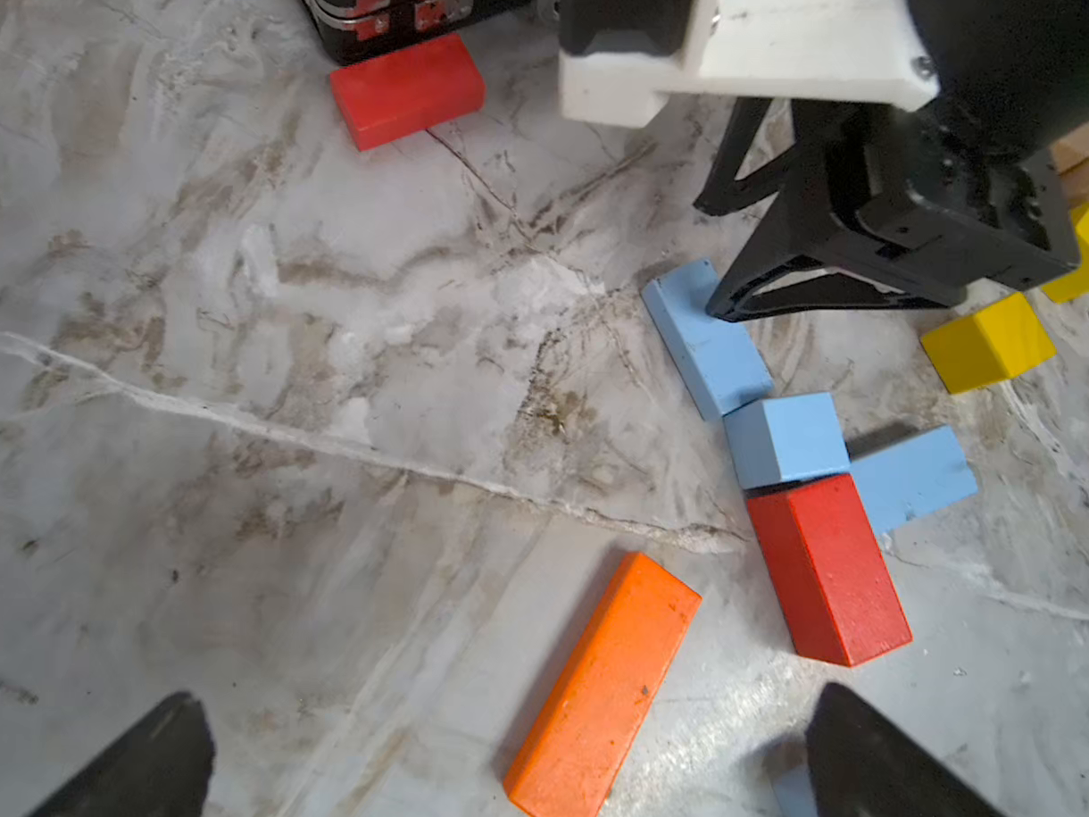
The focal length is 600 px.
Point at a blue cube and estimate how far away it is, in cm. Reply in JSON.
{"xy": [710, 346], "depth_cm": 24.9}
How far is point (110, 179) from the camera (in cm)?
24.1
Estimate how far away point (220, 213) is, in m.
0.24
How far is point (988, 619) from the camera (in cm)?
25.4
